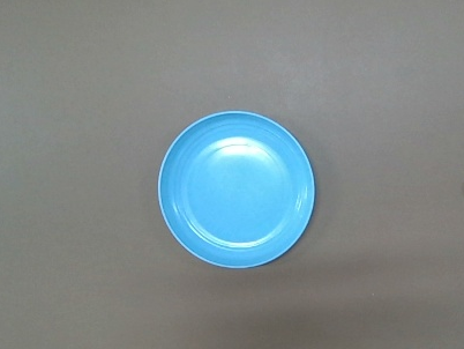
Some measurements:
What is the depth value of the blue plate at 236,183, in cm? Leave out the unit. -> 57.9
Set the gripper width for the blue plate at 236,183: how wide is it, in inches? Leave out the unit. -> 7.8
